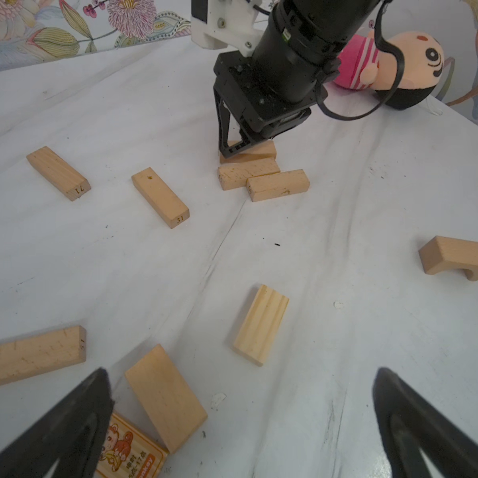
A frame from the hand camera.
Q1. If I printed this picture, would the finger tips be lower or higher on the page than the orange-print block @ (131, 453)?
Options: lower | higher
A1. higher

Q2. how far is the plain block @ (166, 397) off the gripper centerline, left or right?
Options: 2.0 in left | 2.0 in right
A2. 2.0 in left

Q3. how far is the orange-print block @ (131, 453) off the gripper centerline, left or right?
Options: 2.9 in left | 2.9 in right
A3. 2.9 in left

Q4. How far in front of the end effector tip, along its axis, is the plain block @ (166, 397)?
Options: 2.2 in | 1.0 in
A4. 2.2 in

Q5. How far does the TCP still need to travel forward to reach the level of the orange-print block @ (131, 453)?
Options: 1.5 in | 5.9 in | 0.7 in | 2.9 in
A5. 1.5 in

